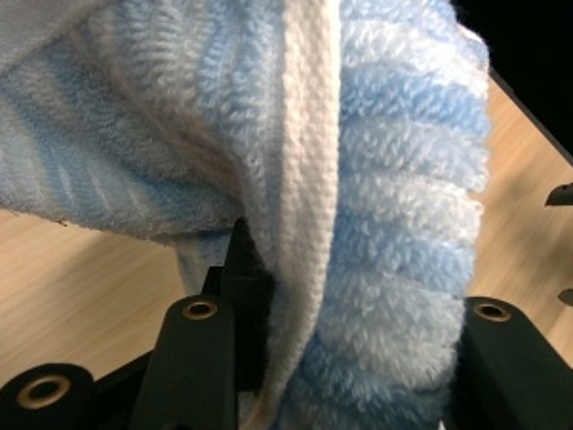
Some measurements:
Q: Next: the spot at 568,261 or the spot at 347,117, which is closer to the camera?
A: the spot at 347,117
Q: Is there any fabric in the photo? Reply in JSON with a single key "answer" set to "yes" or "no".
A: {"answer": "yes"}
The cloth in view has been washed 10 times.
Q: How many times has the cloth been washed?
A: The cloth has been washed 10 times.
Q: Which has the lower depth value, the spot at 389,191 or the spot at 495,145?
A: the spot at 389,191
Q: How far away does the spot at 278,419 sit from the point where this was shot? (in metres)
A: around 0.076 metres
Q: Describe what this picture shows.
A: A blue and white striped terry cloth is bunched up between black gripper parts above a light wood-look surface.
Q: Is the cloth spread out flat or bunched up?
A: The cloth is bunched up.
Q: From the camera, how far is the terry cloth at pixel 375,181? (in metres)
A: around 0.064 metres
